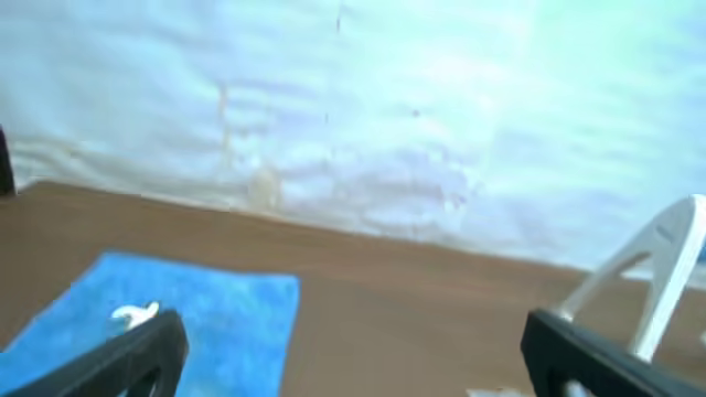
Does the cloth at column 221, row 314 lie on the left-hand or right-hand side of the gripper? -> Left
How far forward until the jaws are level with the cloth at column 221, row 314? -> 275 millimeters
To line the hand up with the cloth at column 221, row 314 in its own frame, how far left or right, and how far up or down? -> 184 millimeters to the left, then 276 millimeters down
